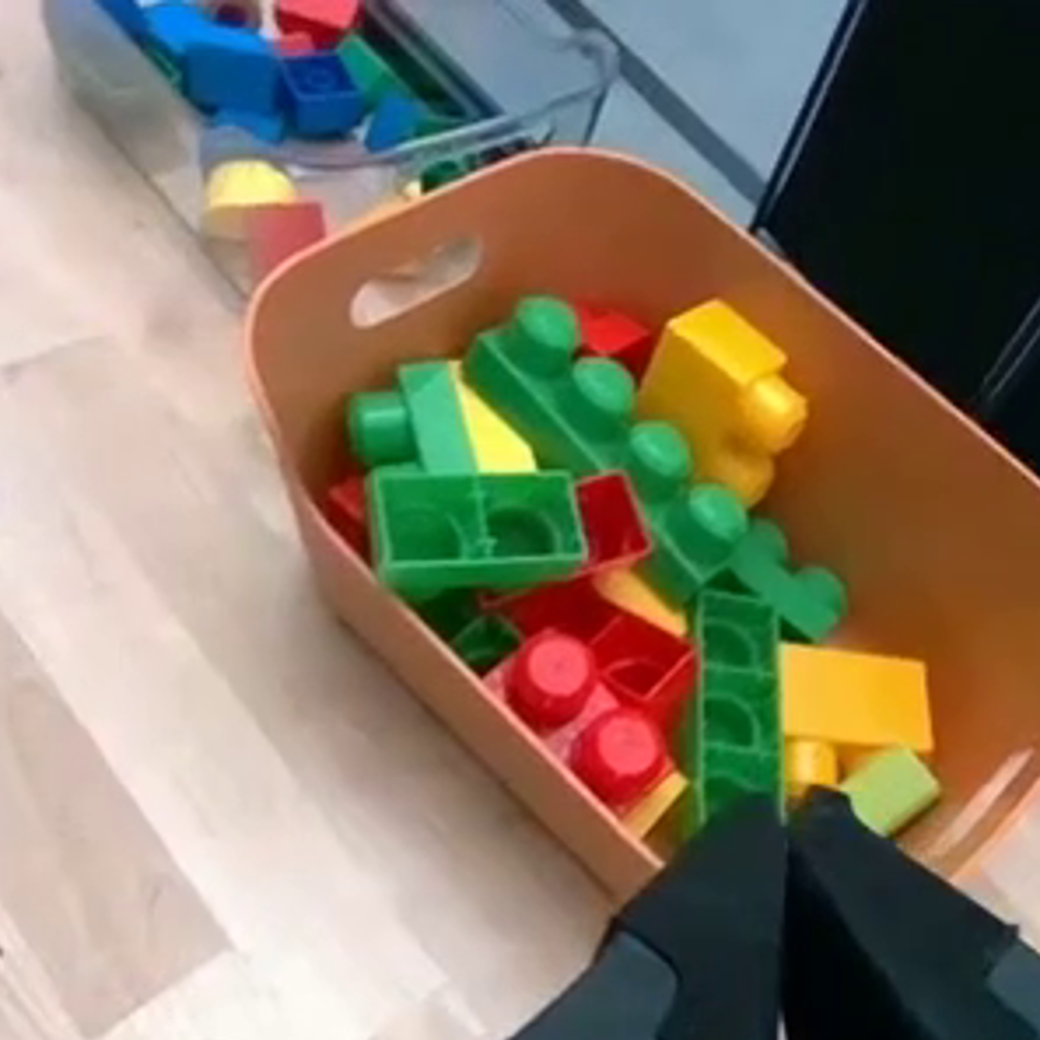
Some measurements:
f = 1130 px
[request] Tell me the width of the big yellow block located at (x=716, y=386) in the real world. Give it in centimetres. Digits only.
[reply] 6.0
